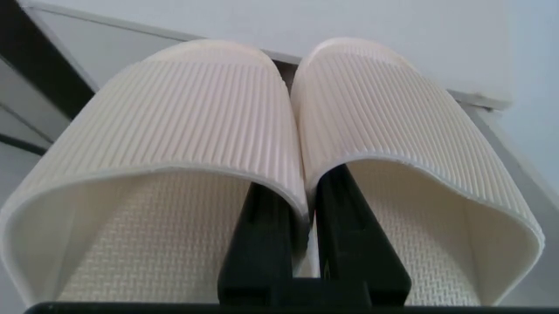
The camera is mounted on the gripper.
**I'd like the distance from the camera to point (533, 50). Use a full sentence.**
The z-distance from the camera to point (533, 50) is 370 millimeters.

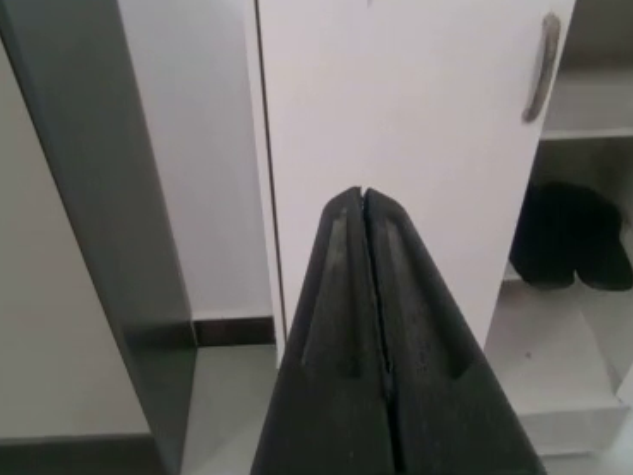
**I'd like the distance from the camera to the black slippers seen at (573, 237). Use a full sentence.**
The z-distance from the camera to the black slippers seen at (573, 237) is 685 millimeters.

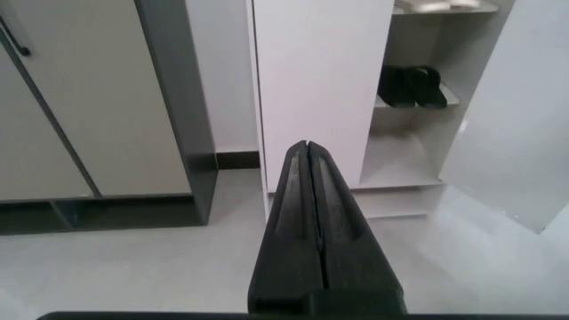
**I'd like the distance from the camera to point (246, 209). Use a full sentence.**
The z-distance from the camera to point (246, 209) is 849 millimeters.

